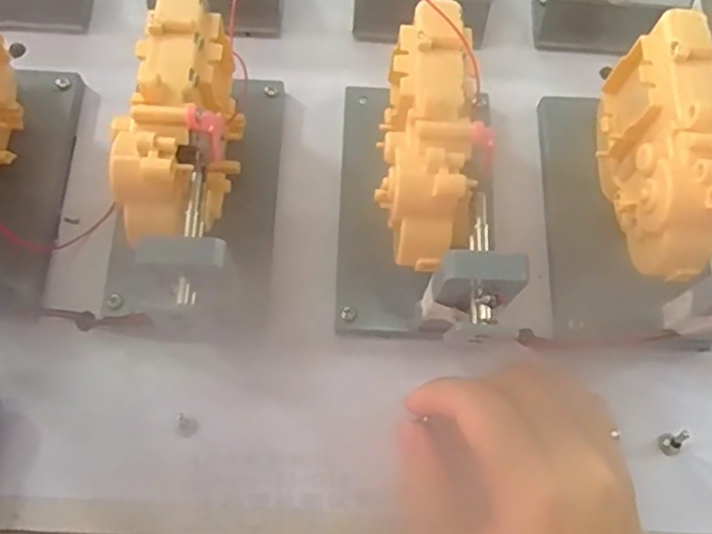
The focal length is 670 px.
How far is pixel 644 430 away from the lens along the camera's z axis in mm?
285

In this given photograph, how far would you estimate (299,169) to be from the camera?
31.3 cm

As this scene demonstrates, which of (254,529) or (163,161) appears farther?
(254,529)

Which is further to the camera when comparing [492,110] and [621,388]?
[492,110]

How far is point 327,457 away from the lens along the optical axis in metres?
0.276

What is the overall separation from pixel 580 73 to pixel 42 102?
0.264 meters

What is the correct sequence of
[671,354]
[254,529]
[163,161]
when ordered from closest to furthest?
[163,161] < [254,529] < [671,354]

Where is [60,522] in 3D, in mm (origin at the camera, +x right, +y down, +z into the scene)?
(-118, 101, 265)

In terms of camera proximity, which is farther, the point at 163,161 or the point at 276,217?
the point at 276,217

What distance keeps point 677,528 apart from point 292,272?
0.190 metres

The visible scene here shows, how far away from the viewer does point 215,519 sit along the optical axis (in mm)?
267

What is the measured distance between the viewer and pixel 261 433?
28.0cm

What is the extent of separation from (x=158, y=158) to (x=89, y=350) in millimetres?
106

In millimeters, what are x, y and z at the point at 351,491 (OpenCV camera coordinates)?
(-2, 91, 272)

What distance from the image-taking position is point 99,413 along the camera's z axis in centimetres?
28.0

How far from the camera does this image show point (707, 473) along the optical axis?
0.924ft

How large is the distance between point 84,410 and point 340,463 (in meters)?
0.109

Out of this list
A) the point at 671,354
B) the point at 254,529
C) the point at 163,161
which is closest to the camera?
the point at 163,161

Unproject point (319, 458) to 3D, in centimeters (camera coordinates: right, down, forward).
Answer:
(-1.5, 7.9, 27.6)

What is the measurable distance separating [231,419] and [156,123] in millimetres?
126

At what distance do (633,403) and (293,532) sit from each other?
0.152 m

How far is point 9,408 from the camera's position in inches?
10.86

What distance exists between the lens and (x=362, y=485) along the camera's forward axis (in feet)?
0.893
